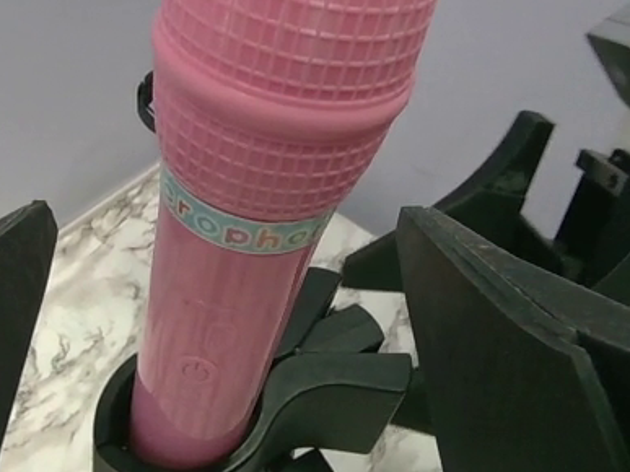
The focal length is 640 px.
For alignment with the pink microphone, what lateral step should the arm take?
right 9 mm
